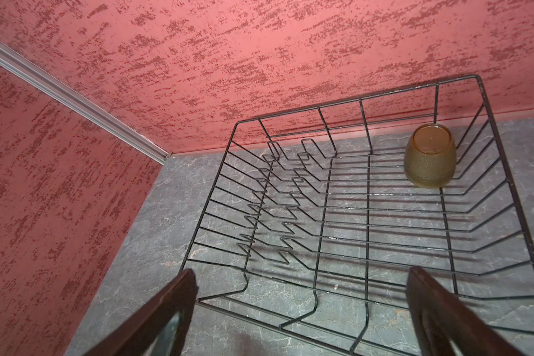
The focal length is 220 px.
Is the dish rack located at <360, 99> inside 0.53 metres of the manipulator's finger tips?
Yes.

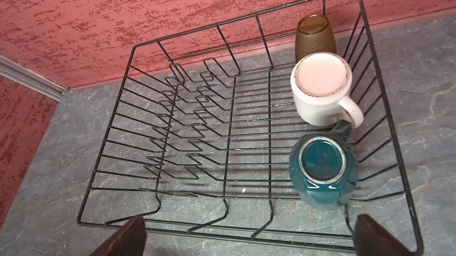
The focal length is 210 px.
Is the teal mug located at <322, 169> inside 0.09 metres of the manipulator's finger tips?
No.

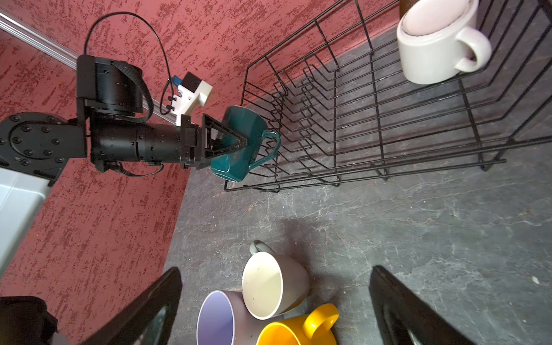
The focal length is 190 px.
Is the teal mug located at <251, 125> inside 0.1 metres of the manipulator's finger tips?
No.

